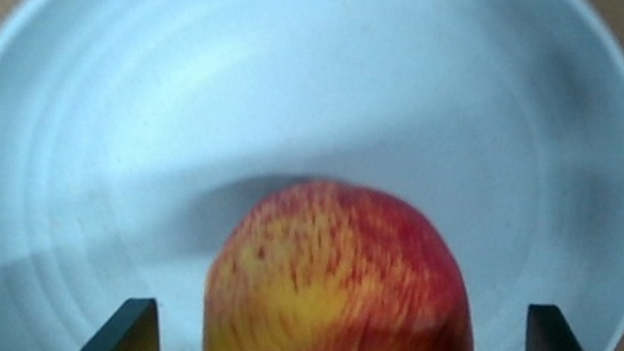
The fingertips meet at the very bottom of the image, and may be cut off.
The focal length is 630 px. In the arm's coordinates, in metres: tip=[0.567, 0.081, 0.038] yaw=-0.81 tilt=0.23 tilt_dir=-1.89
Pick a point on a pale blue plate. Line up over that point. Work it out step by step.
Pale blue plate: pixel (254, 41)
Spot straight below the gripper: (343, 340)
Offset right in the picture ≈ -0.020 m
Offset up in the picture ≈ 0.076 m
Picture right, in the arm's axes = (cos(yaw), sin(yaw)) = (cos(-0.81), sin(-0.81)) = (0.689, -0.724)
Picture up, in the arm's axes = (-sin(yaw), cos(yaw)) = (0.724, 0.689)
Move = offset right × picture right + offset up × picture up = -0.020 × (0.689, -0.724) + 0.076 × (0.724, 0.689) = (0.041, 0.067) m
Goal = tip + move = (0.567, 0.081) + (0.041, 0.067) = (0.608, 0.148) m
Length of the move = √(0.041² + 0.067²) = 0.079 m
Lined up before the move (within 0.02 m)? 0.079 ≥ 0.02, so no
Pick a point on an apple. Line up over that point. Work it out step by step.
Apple: pixel (340, 346)
Spot straight below the gripper: (343, 340)
Offset right in the picture ≈ -0.002 m
Offset up in the picture ≈ 0.017 m
Picture right, in the arm's axes = (cos(yaw), sin(yaw)) = (cos(-0.81), sin(-0.81)) = (0.689, -0.724)
Picture up, in the arm's axes = (-sin(yaw), cos(yaw)) = (0.724, 0.689)
Move = offset right × picture right + offset up × picture up = -0.002 × (0.689, -0.724) + 0.017 × (0.724, 0.689) = (0.011, 0.013) m
Goal = tip + move = (0.567, 0.081) + (0.011, 0.013) = (0.578, 0.094) m
Length of the move = √(0.011² + 0.013²) = 0.017 m
Lined up before the move (within 0.02 m)? 0.017 < 0.02, so yes
